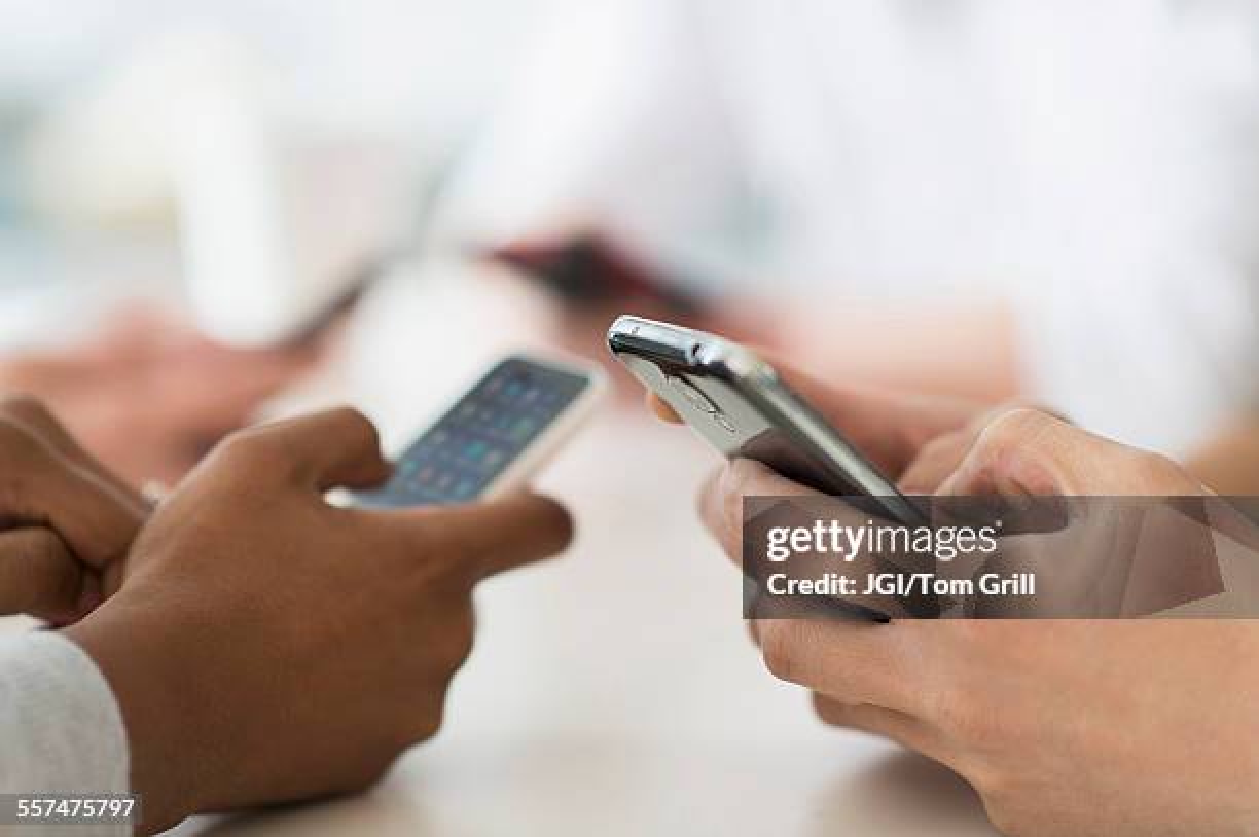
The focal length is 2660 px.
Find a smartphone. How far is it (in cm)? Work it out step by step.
Position in the image: (751, 410)
Opposite edges: (616, 323), (924, 521)
Size in the image = sqrt((924 - 616)**2 + (521 - 323)**2) = 366 px
Real size ~ 10.5 cm
Depth = focal length * real size / size in the image = 2660 * 10.5 / 366 = 76.3 cm
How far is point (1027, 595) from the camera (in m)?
0.761
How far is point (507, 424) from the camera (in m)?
1.026
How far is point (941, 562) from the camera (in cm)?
77.9
